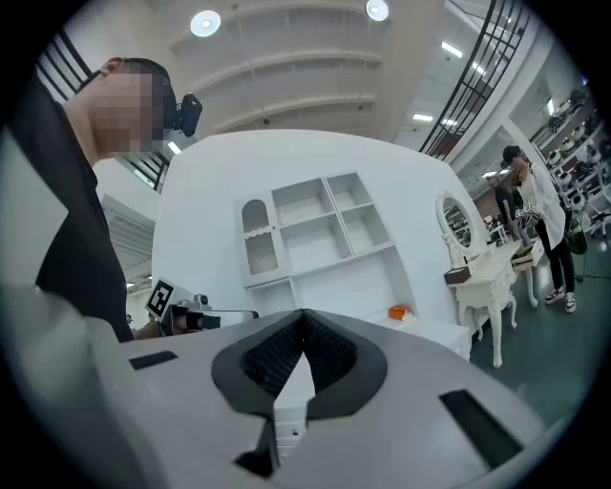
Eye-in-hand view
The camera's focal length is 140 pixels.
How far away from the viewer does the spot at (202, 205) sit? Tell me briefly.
1308mm, roughly.

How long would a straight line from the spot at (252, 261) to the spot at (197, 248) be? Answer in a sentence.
It comes to 752mm.

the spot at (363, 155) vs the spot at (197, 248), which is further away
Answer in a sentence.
I think the spot at (363, 155).

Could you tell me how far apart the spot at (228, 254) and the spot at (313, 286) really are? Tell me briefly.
Around 751mm, point to point.

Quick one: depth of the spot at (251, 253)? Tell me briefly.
Looks like 896mm.

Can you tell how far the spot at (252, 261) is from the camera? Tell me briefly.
Somewhere near 880mm.

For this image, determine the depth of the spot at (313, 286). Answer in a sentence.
I'd say 1056mm.

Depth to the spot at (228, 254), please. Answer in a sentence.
It's roughly 1134mm from the lens.

